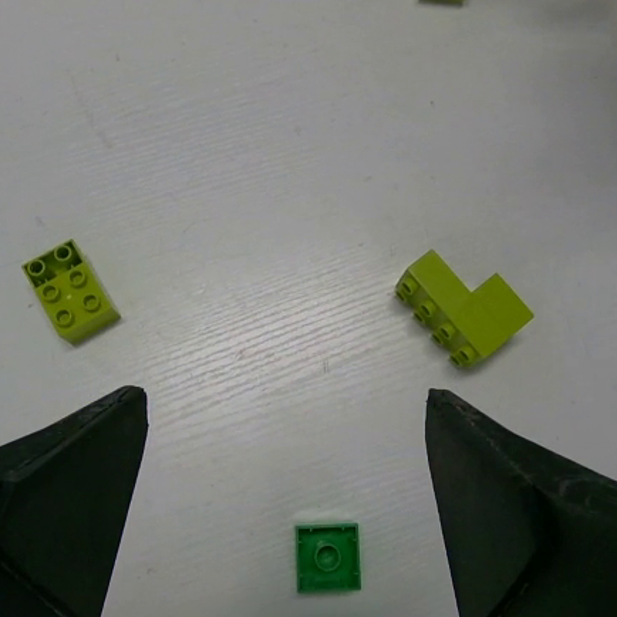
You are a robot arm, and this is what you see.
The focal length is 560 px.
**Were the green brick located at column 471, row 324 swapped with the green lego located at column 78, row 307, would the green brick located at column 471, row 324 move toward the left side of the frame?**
Yes

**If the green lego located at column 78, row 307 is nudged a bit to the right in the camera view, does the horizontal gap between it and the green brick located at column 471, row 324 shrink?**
Yes

